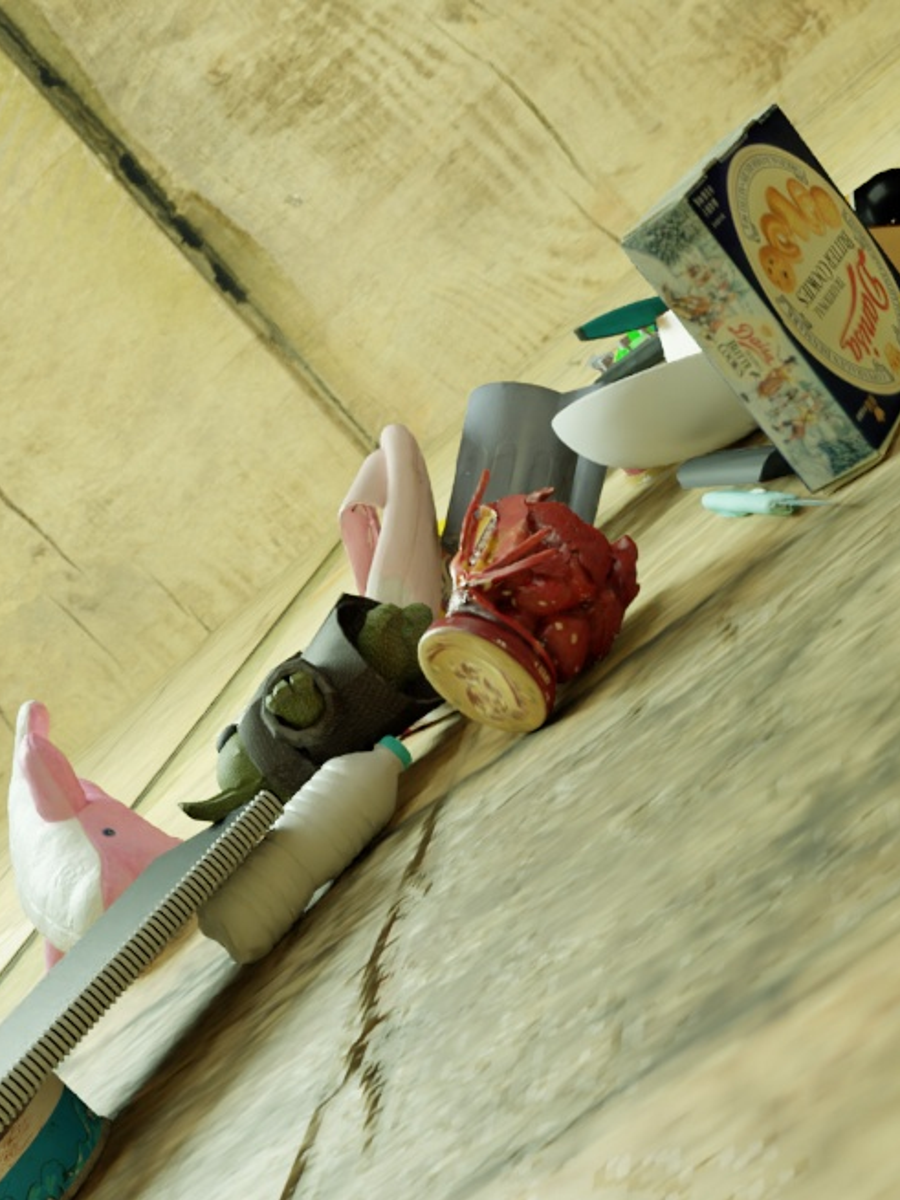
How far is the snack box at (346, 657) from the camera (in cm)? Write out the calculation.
Edge pixels: (425, 497), (228, 751)
Physical size ≈ 22.4 cm
Size in the image = √((425 − 228)² + (751 − 497)²) = 321 px
Focal length ≈ 1680 px
Depth = focal length × physical size / size in the image = 1680 × 22.4 / 321 = 117.2 cm
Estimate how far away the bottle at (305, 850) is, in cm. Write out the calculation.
Edge pixels: (402, 743), (217, 943)
Physical size ≈ 13.7 cm
Size in the image = √((402 − 217)² + (943 − 743)²) = 272 px
Depth = focal length × physical size / size in the image = 1680 × 13.7 / 272 = 84.6 cm
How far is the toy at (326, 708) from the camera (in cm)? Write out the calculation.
Edge pixels: (419, 605), (216, 821)
Physical size ≈ 16.2 cm
Size in the image = √((419 − 216)² + (821 − 605)²) = 296 px
Depth = focal length × physical size / size in the image = 1680 × 16.2 / 296 = 91.9 cm
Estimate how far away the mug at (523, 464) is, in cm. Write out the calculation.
Edge pixels: (594, 388), (447, 552)
Physical size ≈ 14.1 cm
Size in the image = √((594 − 447)² + (552 − 388)²) = 220 px
Depth = focal length × physical size / size in the image = 1680 × 14.1 / 220 = 107.7 cm
